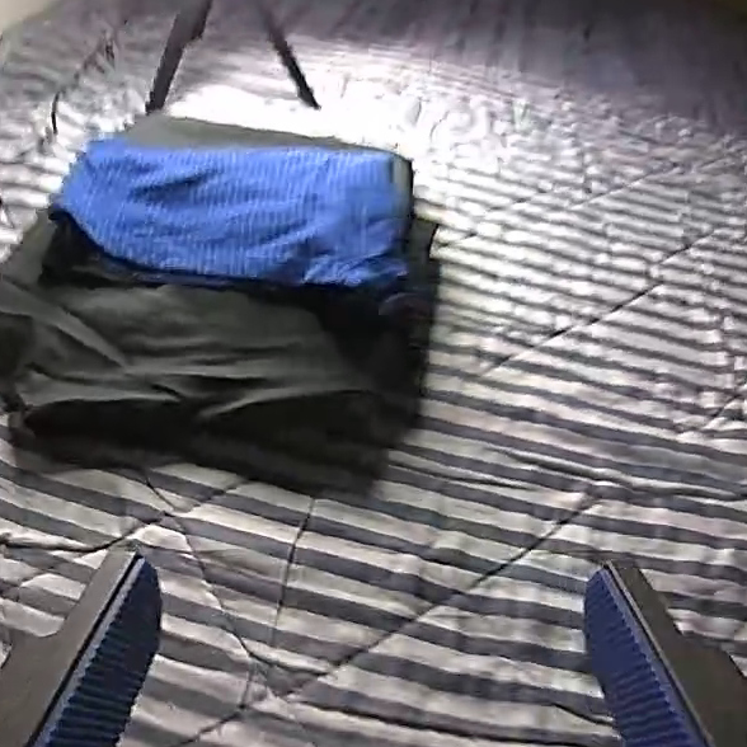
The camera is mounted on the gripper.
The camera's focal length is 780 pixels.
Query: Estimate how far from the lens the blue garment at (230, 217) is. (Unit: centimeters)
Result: 45.7 centimeters
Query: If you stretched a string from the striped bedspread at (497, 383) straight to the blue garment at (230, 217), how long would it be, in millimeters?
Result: 188 millimeters
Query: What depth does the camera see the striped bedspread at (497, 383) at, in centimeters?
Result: 46.8 centimeters
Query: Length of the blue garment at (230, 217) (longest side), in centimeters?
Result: 21.4 centimeters
